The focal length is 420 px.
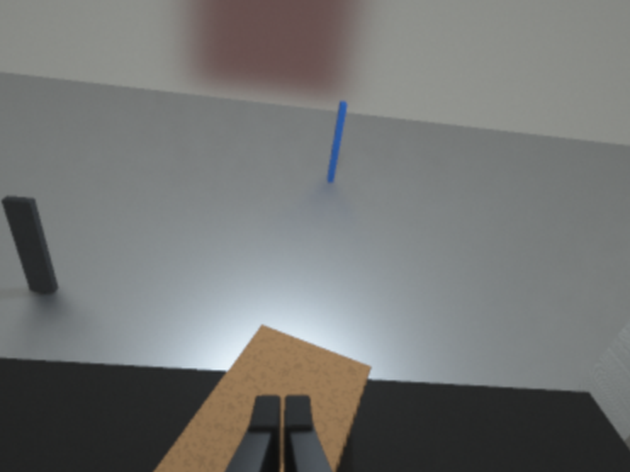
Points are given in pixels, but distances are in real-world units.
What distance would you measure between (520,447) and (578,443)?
0.191 ft

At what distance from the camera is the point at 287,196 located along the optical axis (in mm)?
2743

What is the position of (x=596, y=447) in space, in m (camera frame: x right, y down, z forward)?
(0.253, 0.191, 0.380)

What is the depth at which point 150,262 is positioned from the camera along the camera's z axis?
195.4cm

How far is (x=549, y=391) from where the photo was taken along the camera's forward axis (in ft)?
1.407

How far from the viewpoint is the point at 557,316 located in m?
2.055

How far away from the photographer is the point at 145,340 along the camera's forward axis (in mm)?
1548

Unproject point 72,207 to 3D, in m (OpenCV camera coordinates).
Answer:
(-1.326, -0.151, 2.257)

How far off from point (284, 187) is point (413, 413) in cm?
252.7

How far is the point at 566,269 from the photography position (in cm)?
245.2

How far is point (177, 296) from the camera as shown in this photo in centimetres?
178.3

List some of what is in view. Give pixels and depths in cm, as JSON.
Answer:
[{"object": "box", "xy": [214, 443], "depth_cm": 24.3}]

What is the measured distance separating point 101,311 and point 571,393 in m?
1.654

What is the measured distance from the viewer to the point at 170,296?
1.776 m

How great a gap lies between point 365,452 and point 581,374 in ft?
5.875
